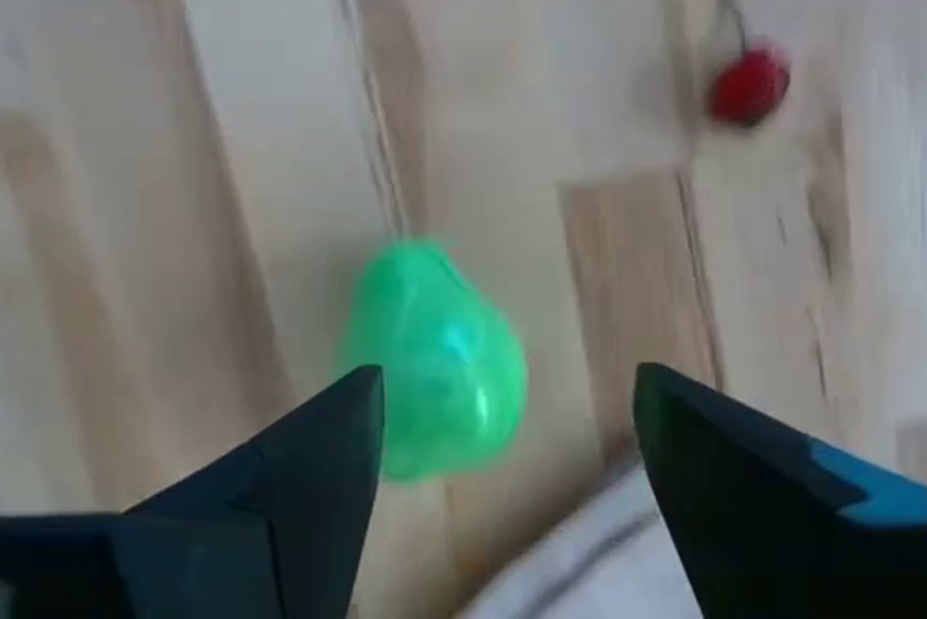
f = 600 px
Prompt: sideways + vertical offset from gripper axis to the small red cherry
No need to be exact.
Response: Right by 7 cm, up by 5 cm

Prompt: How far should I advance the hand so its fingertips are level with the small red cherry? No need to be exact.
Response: 8 cm

